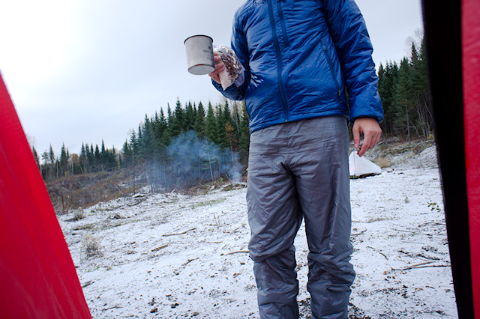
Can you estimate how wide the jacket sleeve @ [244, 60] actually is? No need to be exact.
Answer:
16 centimeters
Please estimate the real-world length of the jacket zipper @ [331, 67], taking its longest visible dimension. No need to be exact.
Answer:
20 centimeters
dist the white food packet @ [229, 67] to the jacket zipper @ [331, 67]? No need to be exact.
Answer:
35 centimeters
